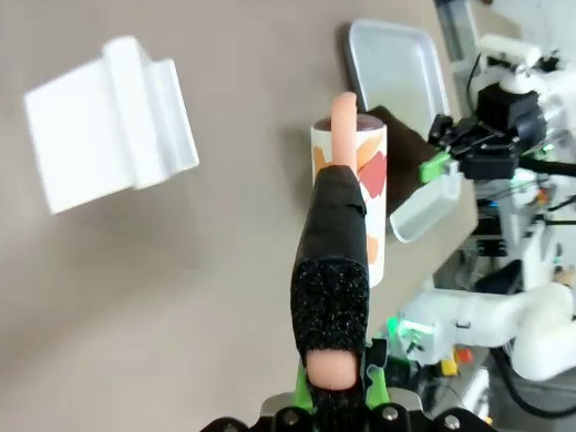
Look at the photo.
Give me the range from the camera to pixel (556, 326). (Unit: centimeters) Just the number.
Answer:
66.2
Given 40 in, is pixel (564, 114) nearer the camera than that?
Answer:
yes
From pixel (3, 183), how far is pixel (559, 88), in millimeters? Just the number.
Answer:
600
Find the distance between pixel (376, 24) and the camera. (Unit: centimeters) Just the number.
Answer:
59.4
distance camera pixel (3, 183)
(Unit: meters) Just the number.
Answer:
0.265
